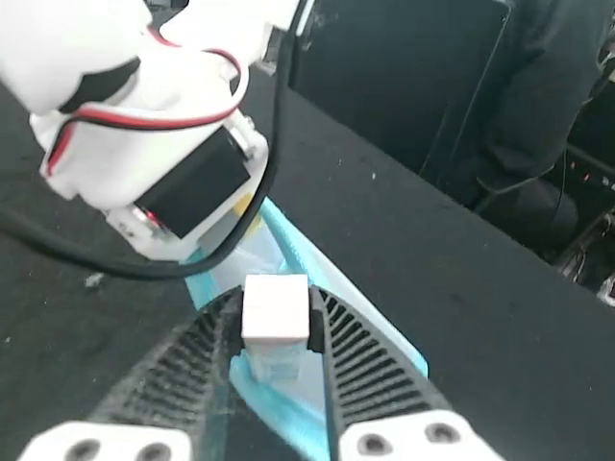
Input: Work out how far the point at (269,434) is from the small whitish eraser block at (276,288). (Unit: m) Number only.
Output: 0.171
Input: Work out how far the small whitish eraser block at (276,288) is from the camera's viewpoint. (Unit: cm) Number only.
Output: 12.4
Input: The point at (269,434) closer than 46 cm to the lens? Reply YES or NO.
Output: YES
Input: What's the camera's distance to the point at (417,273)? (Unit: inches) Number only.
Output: 14.5
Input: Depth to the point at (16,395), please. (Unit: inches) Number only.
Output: 9.4
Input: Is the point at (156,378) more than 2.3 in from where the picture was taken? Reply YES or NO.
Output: YES
